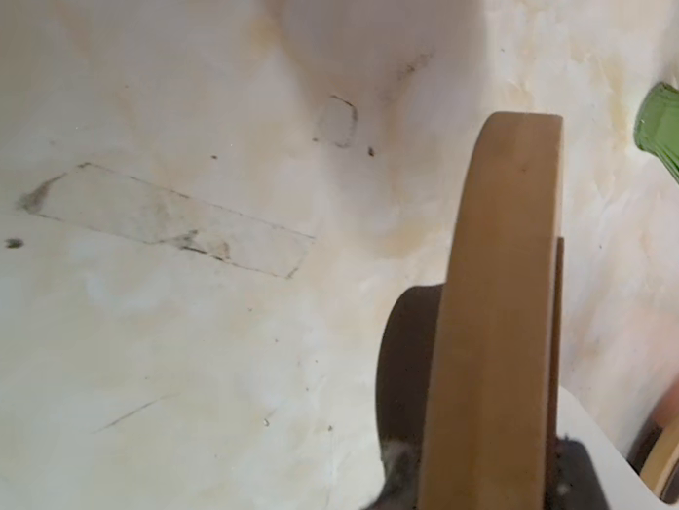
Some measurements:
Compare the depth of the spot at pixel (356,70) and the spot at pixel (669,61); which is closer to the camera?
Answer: spot at pixel (356,70)
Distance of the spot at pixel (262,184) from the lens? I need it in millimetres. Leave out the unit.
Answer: 165
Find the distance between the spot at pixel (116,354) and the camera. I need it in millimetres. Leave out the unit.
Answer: 165
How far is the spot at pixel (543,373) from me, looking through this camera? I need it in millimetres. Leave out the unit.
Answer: 70
